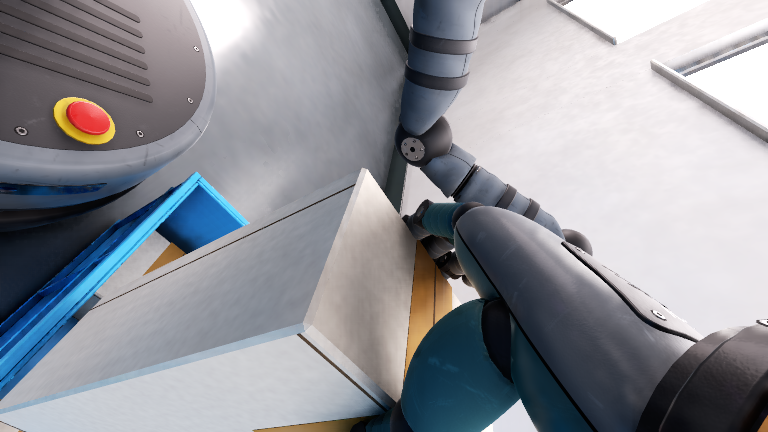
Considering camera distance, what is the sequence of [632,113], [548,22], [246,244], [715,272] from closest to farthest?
[246,244] < [715,272] < [632,113] < [548,22]

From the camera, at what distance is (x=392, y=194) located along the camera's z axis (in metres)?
1.40

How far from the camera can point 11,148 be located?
273 mm

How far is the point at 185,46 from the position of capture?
0.47 m

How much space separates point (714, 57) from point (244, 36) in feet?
4.61

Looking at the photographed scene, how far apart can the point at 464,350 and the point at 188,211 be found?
1.570 feet

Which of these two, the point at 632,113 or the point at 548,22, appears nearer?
the point at 632,113

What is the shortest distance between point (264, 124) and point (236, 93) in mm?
98

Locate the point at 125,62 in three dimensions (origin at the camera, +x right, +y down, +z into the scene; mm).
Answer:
(-289, -172, 382)

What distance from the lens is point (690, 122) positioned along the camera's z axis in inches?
33.74

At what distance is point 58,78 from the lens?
31.8 centimetres

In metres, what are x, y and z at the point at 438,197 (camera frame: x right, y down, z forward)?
(0.194, -0.066, 1.216)

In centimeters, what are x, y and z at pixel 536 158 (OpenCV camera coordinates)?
(48.3, -18.2, 108.1)

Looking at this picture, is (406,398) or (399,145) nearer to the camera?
(406,398)

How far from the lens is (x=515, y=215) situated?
0.12m

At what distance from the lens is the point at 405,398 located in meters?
0.11

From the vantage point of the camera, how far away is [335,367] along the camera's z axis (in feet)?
0.37

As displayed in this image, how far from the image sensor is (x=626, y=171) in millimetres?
852

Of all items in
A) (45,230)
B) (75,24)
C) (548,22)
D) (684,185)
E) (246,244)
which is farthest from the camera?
(548,22)

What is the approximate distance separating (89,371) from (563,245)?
0.23 m

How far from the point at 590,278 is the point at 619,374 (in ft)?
0.09

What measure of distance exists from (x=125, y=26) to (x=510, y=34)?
220.9 centimetres

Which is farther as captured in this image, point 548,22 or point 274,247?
point 548,22
